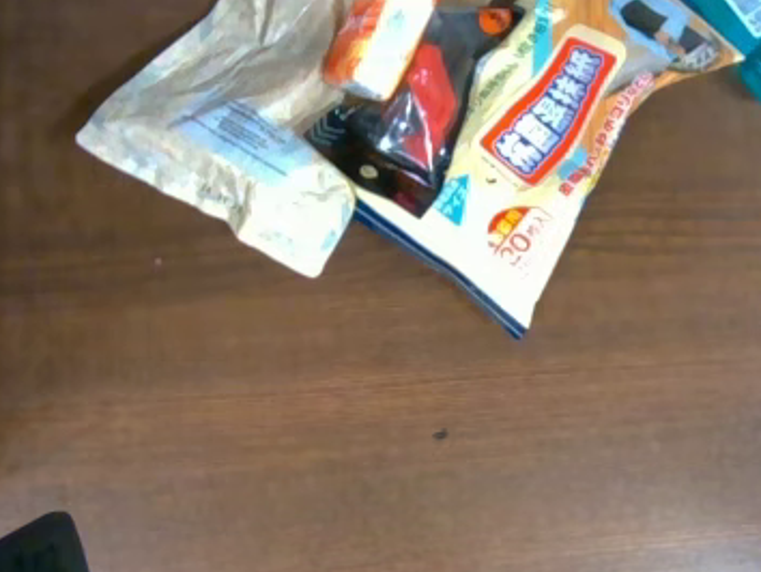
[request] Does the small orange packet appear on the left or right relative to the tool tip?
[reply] I'm going with left.
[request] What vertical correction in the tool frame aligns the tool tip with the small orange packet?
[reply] Around 29 millimetres up, I think.
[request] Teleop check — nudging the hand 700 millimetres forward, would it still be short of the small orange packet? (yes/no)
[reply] no
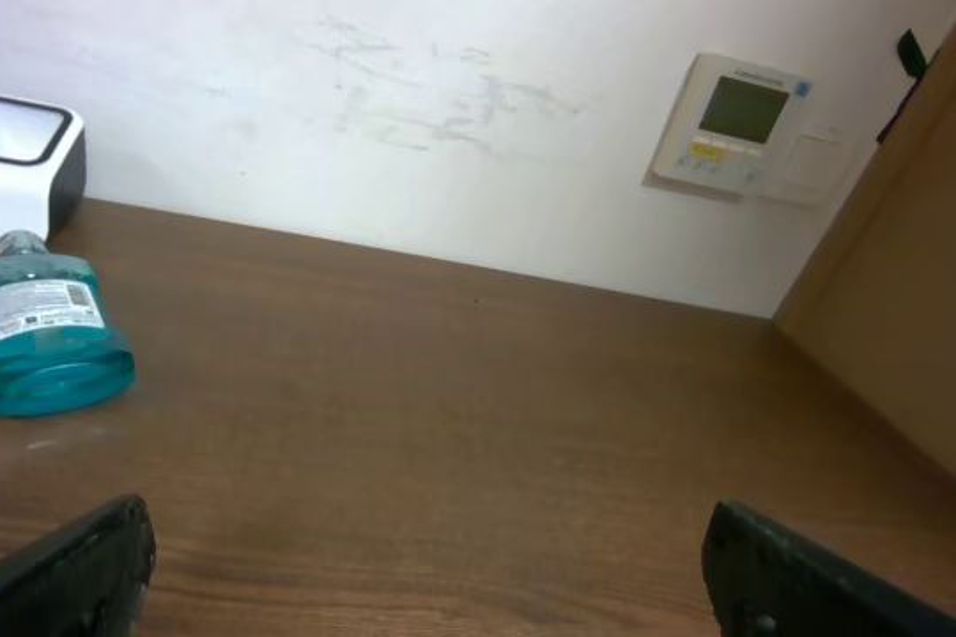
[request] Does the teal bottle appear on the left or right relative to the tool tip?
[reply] I'm going with left.
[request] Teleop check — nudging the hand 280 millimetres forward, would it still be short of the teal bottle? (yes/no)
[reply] no
